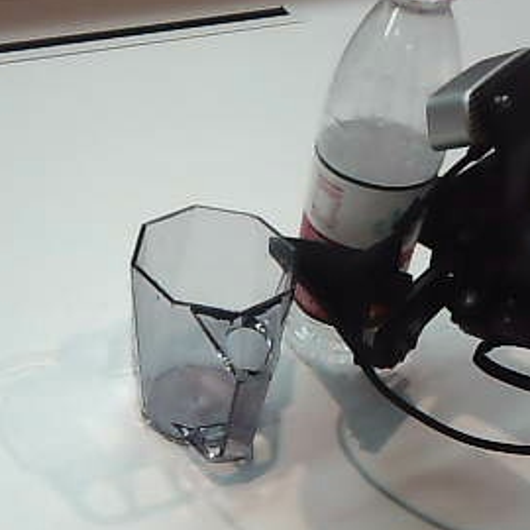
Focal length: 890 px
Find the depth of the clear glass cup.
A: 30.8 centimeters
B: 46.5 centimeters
B: 46.5 centimeters
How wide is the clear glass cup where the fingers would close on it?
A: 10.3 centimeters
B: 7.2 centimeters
B: 7.2 centimeters
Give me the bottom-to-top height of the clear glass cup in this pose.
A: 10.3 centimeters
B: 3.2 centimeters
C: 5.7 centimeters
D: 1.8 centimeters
A: 10.3 centimeters
